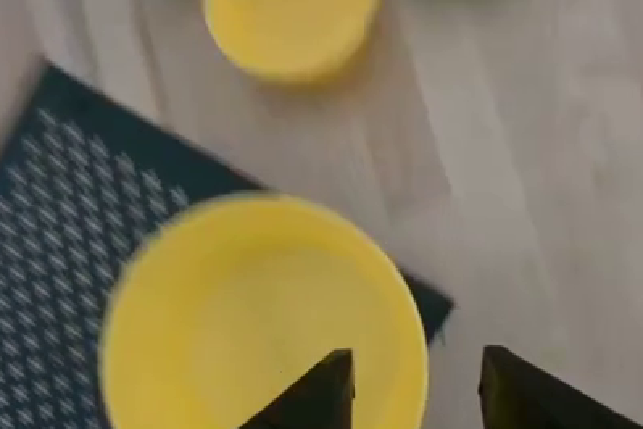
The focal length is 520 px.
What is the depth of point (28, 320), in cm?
25.4
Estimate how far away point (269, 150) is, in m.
0.397
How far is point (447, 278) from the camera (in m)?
0.368
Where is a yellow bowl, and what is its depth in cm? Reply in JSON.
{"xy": [260, 286], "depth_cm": 22.5}
